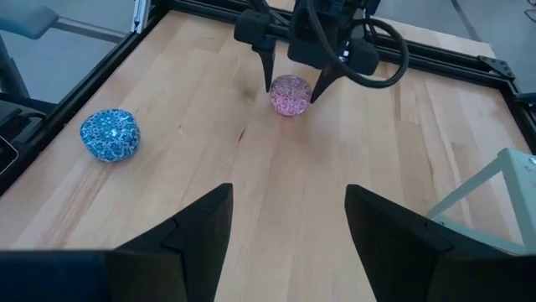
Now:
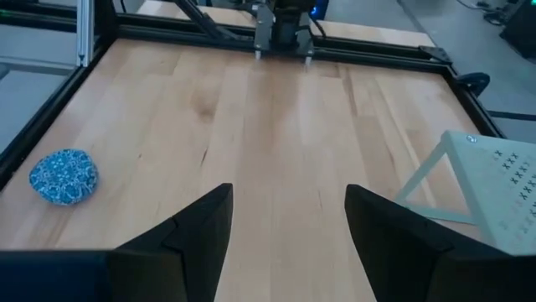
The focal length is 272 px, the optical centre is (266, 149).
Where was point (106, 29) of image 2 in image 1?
[162, 1]
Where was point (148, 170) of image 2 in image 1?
[186, 142]
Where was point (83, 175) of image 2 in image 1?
[127, 136]
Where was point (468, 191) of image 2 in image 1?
[523, 216]
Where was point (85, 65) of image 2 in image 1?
[138, 32]
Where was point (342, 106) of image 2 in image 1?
[386, 107]
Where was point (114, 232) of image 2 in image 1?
[148, 195]
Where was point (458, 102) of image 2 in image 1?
[514, 122]
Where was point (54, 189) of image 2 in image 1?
[100, 144]
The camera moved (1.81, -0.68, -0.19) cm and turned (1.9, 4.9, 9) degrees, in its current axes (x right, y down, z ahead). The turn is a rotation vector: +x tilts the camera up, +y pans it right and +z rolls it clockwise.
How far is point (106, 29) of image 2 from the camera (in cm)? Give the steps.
In image 1: (162, 1)
Lens distortion: small
Without the rotation = (162, 1) rotated by (-1.9, -4.9, -9) degrees = (114, 27)
Shift in x = 114 − 106 = 8 px, too small to triangulate
Depth by eye ≈ 54.1 cm
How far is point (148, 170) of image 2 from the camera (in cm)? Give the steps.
In image 1: (186, 142)
Lens distortion: small
Without the rotation = (186, 142) rotated by (-1.9, -4.9, -9) degrees = (161, 166)
Shift in x = 161 − 148 = 13 px
Pixels from centre = 161 − 266 = -105 px
Depth = (focal length × move right − pixels from centre × move ahead) ÷ shift = (272 × 1.81 − (-105) × (-0.19)) ÷ 13 = (492.32 − 19.95) ÷ 13 = 472.37 ÷ 13 = 36.3 cm
